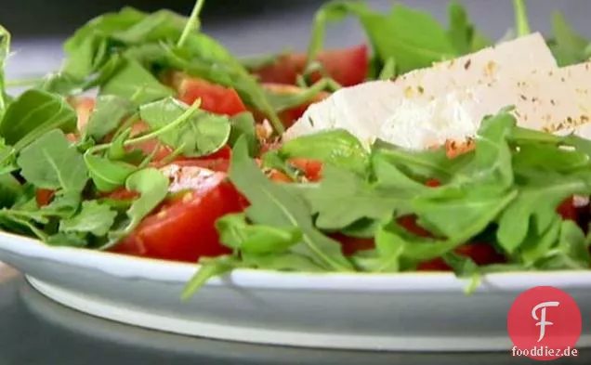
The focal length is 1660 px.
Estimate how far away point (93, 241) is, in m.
0.508
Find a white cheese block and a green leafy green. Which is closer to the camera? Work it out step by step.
White cheese block: at (421, 87), depth ≈ 61.3 cm
Green leafy green: at (282, 210), depth ≈ 48.4 cm
Depths: 48.4 < 61.3
Closer: green leafy green
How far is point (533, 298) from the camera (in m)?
0.457
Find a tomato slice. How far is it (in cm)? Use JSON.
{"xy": [186, 217], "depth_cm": 50.0}
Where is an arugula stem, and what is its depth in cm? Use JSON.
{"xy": [157, 132], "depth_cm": 55.2}
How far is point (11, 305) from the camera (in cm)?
55.4
